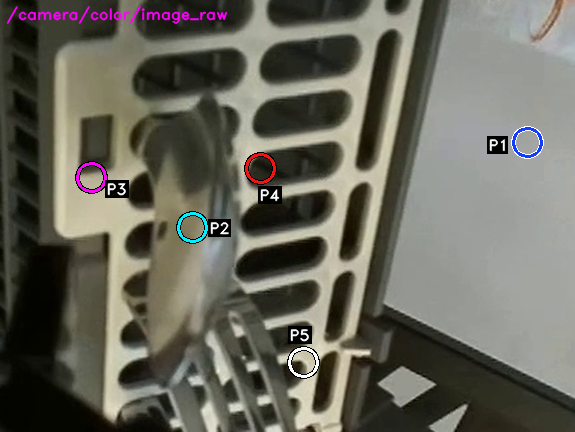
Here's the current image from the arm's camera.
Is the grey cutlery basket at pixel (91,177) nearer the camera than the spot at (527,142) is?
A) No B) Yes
B
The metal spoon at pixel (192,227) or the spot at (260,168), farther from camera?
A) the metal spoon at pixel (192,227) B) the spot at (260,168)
B
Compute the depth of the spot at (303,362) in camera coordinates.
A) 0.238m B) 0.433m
A
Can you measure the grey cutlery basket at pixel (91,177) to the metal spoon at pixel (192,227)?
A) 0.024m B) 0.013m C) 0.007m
A
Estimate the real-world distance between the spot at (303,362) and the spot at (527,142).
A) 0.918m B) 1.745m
A
